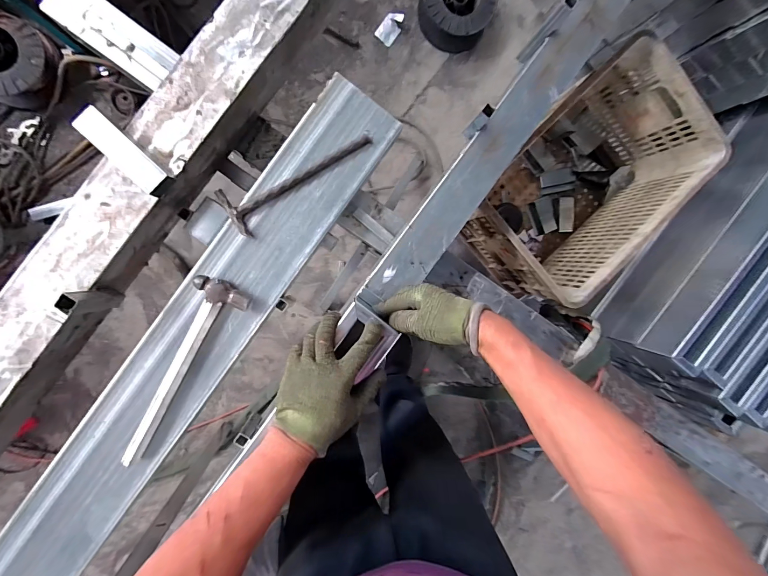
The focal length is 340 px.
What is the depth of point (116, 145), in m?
0.472
